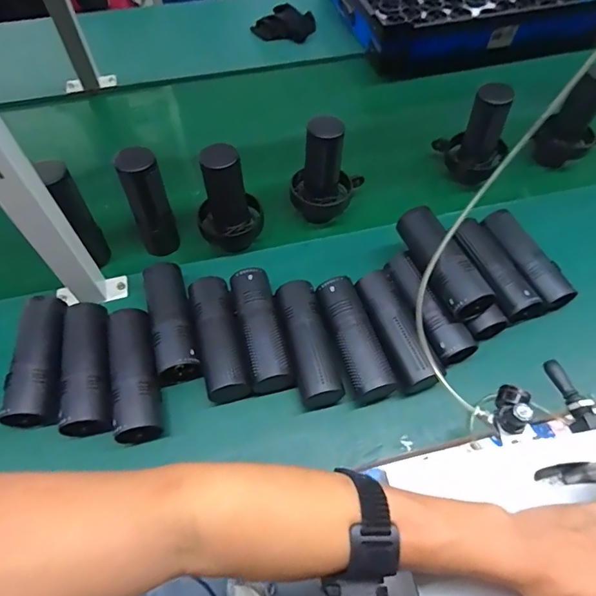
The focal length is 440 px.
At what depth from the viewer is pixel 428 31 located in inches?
37.49

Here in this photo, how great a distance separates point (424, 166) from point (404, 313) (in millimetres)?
350

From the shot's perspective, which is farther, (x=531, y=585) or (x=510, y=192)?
(x=510, y=192)

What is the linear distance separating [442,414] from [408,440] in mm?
58

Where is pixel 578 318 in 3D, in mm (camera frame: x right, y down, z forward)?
(412, 31, 650)

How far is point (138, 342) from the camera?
558 millimetres

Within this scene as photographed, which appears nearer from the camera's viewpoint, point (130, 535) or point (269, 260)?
point (130, 535)

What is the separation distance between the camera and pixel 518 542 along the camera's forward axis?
310 mm

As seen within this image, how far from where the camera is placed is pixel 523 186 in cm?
87.7

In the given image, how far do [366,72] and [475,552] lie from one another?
97.0cm

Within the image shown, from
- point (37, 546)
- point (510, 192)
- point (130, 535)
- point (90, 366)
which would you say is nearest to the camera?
point (37, 546)

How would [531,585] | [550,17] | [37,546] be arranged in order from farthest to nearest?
1. [550,17]
2. [531,585]
3. [37,546]

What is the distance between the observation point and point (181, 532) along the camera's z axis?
261mm

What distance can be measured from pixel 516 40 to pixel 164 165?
2.800 ft

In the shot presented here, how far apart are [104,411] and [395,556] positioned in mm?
360

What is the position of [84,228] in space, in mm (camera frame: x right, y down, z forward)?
(-303, -99, 627)

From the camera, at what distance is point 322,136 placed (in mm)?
615

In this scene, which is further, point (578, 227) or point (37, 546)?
point (578, 227)

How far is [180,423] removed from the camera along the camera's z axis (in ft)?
1.812

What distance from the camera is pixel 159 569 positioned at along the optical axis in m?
0.256

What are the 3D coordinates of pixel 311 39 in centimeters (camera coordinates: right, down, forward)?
(3.4, -64.1, 110.1)

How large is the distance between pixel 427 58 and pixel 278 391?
847mm

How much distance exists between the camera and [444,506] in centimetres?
32.0
